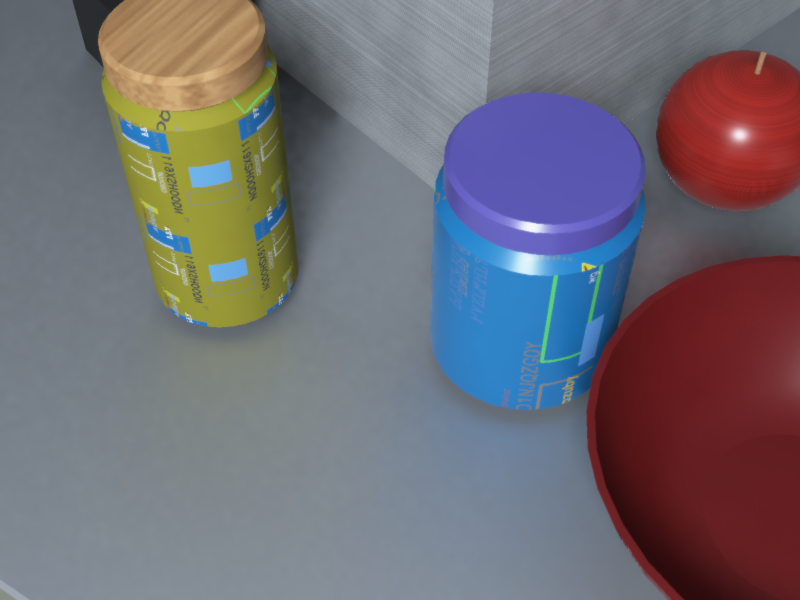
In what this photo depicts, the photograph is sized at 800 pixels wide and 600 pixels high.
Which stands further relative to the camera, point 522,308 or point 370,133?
point 370,133

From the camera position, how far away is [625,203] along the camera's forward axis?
373 millimetres

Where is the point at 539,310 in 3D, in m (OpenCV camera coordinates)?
(0.049, 0.004, 0.393)

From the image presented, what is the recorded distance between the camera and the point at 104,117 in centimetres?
56.0

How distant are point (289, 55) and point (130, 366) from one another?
195mm

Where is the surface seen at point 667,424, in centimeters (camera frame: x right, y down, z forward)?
(10.3, 4.8, 42.8)

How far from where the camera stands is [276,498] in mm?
424

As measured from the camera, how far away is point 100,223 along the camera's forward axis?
51.4 centimetres

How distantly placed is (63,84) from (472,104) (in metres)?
0.235

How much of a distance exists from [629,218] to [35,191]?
29.2 cm

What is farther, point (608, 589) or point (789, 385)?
point (789, 385)

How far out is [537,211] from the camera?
1.212ft

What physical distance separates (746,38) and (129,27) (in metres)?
0.351

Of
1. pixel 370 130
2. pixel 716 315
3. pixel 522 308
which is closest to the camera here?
pixel 522 308

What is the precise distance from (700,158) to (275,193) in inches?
7.34

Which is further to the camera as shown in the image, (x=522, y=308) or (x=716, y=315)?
(x=716, y=315)

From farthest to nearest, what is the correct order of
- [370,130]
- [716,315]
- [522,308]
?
[370,130], [716,315], [522,308]

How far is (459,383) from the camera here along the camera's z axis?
1.465 feet

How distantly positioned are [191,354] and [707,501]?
0.216 metres

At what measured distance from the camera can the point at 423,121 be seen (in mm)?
503

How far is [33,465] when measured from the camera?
43.3 cm

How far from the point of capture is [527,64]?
0.462m

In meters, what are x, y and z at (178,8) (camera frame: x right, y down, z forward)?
(-0.079, -0.103, 0.394)
